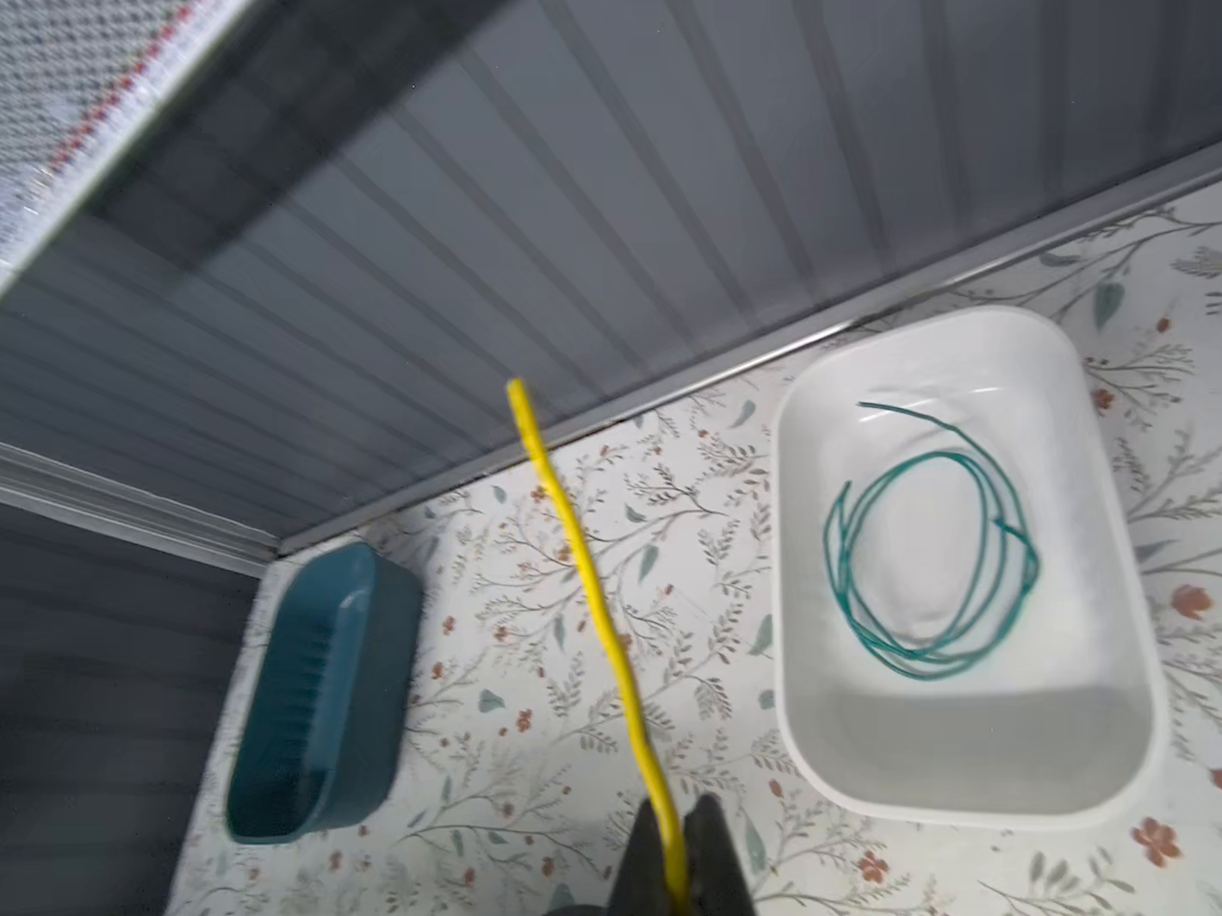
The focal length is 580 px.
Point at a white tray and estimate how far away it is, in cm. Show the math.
Location: (959, 755)
Endpoints: (884, 332), (1002, 828)
Size in the image = √((1002 - 884)² + (828 - 332)²) = 510 px
Real size ≈ 24.5 cm
Depth = focal length × real size / size in the image = 580 × 24.5 / 510 = 27.9 cm
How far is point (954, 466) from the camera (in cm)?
35.7
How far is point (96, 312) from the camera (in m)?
0.469
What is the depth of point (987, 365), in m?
0.342
